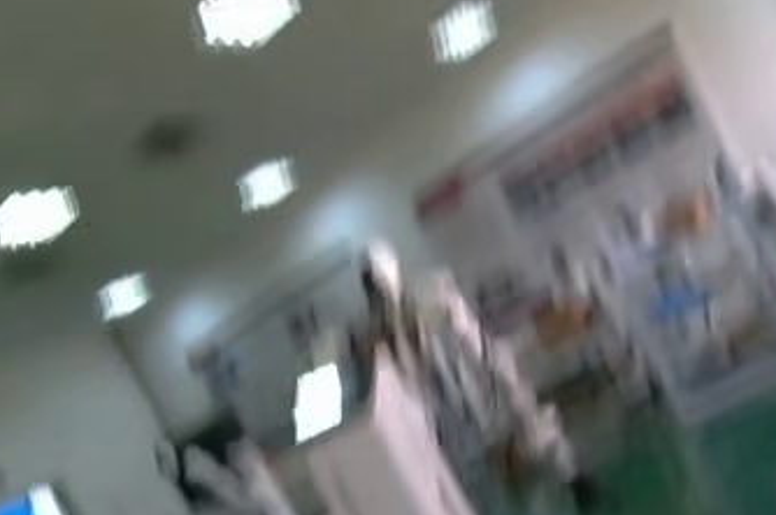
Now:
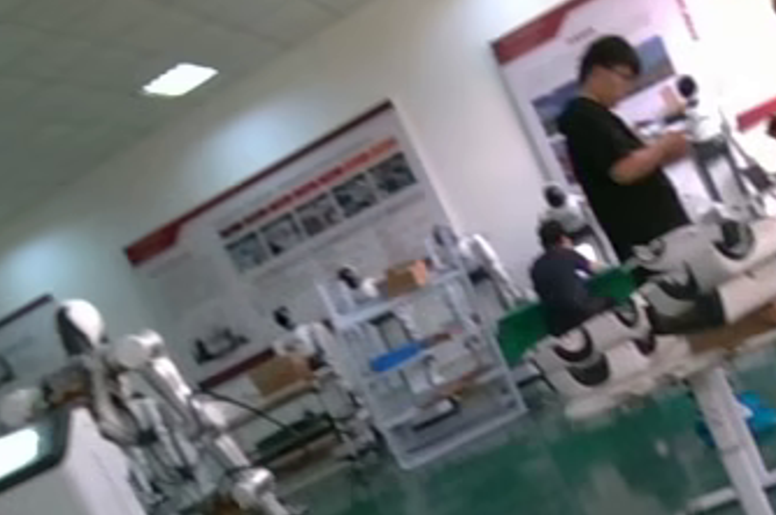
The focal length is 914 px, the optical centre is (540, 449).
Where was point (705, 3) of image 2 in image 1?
out of view
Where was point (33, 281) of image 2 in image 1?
[337, 237]
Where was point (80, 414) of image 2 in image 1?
[384, 362]
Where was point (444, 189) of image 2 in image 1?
[727, 125]
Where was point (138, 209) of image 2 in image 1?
[426, 164]
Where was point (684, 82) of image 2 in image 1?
out of view
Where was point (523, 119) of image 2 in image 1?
out of view
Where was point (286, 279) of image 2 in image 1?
[565, 225]
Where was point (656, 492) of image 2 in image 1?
out of view
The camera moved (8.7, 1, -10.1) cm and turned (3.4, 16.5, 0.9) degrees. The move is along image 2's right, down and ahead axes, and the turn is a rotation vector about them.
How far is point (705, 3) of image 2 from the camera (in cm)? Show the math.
In image 1: out of view, so can't triangulate
Depth ≈ 512.3 cm
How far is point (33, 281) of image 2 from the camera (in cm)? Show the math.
In image 1: (337, 237)
Lens distortion: small
With the camera's turn undone = (337, 237) rotated by (-3.4, -16.5, -0.9) degrees = (34, 278)
Shift in y = 278 - 281 = -3 px, too small to triangulate
Depth ≈ 584.0 cm
